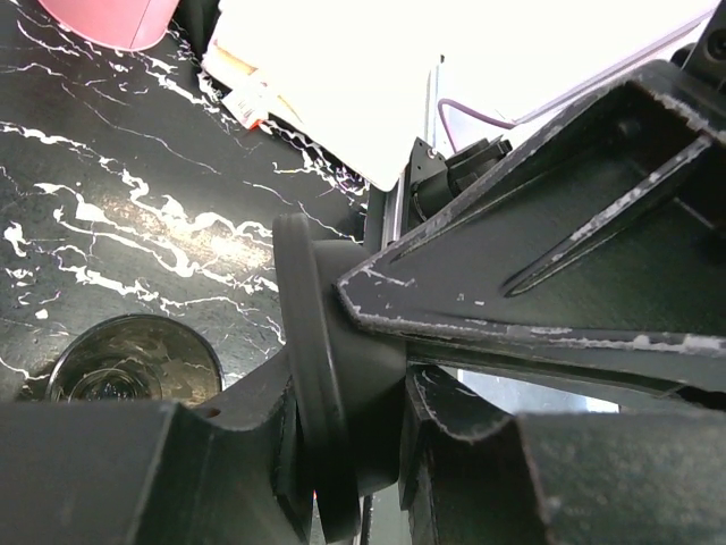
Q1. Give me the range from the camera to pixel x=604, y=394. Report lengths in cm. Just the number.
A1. 10.1

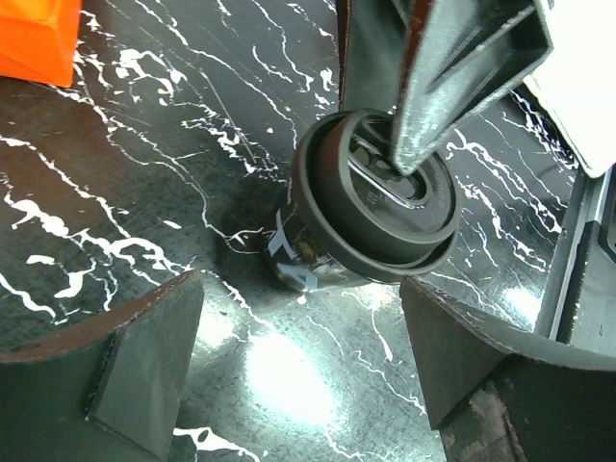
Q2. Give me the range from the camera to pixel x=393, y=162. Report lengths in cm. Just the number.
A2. 16.8

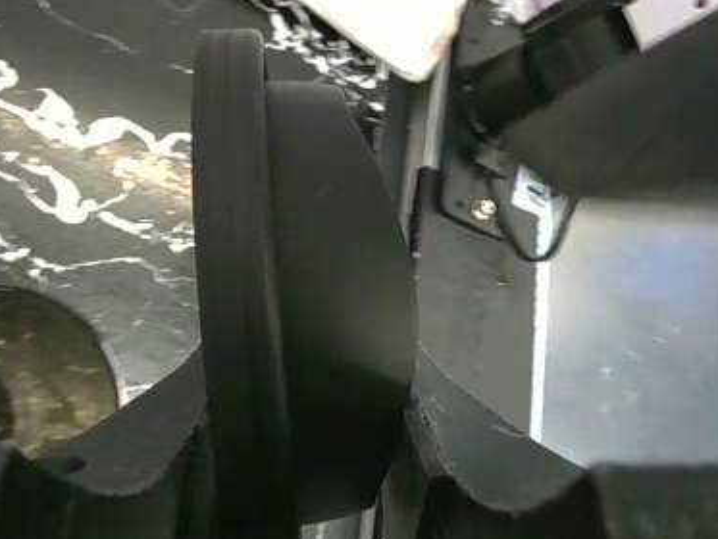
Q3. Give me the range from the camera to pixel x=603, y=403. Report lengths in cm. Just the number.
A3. 59.2

